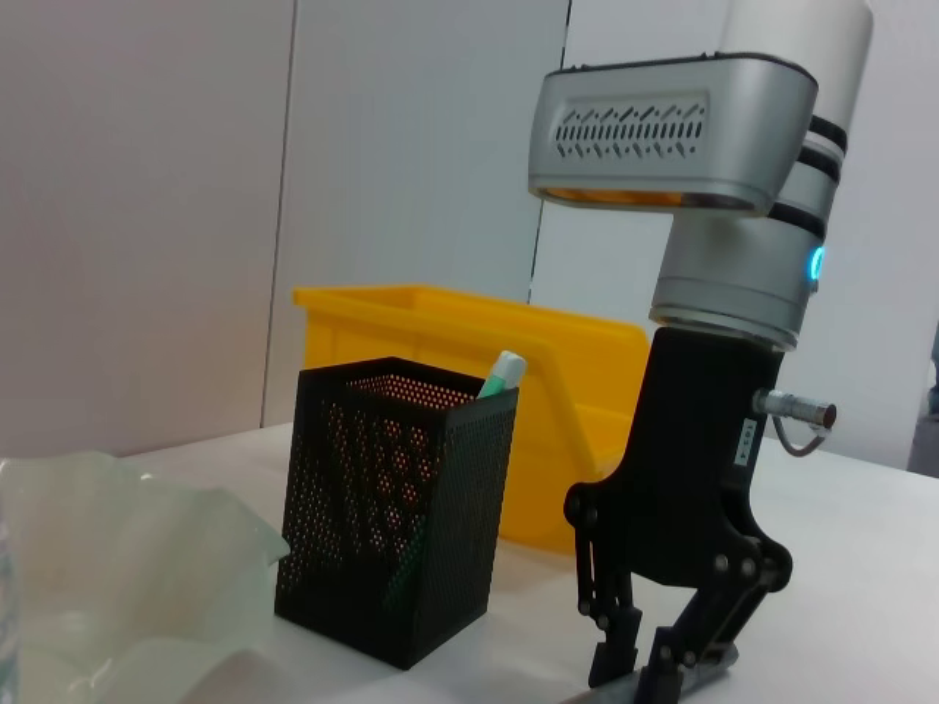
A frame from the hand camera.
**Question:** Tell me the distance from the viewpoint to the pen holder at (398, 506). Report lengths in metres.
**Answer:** 0.359 metres

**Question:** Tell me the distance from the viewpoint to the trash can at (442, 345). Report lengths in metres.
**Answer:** 0.513 metres

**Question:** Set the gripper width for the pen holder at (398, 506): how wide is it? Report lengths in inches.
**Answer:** 3.8 inches

